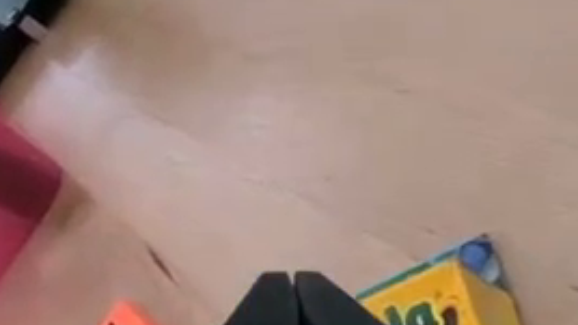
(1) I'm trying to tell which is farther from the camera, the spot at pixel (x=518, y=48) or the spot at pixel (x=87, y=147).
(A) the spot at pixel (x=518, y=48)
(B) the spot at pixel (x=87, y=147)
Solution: B
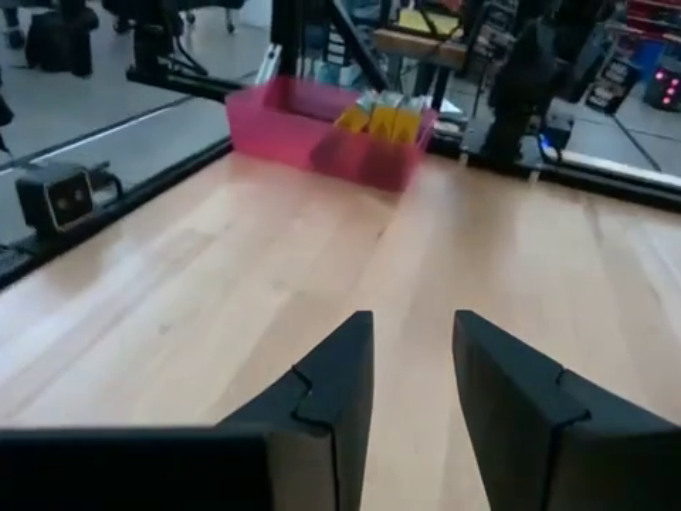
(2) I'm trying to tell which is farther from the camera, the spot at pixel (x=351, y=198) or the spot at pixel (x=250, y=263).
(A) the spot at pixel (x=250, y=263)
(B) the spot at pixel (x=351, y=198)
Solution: B
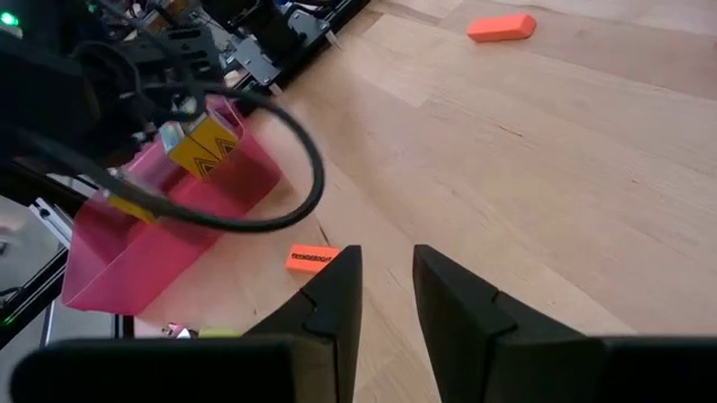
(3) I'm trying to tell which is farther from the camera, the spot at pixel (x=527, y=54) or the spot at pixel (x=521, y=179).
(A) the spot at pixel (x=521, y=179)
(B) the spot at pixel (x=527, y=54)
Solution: B
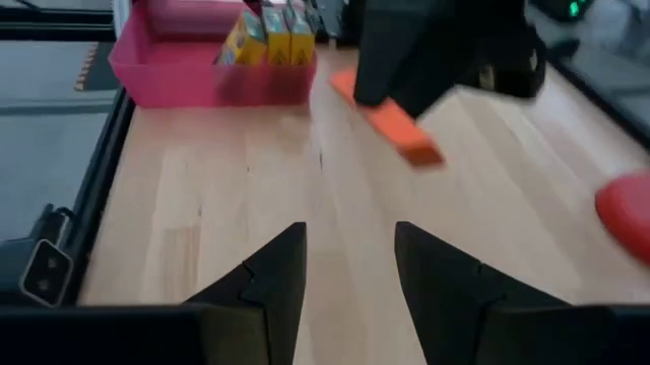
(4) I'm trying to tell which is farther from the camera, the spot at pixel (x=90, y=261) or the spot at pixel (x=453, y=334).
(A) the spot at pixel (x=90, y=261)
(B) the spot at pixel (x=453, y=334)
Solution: A
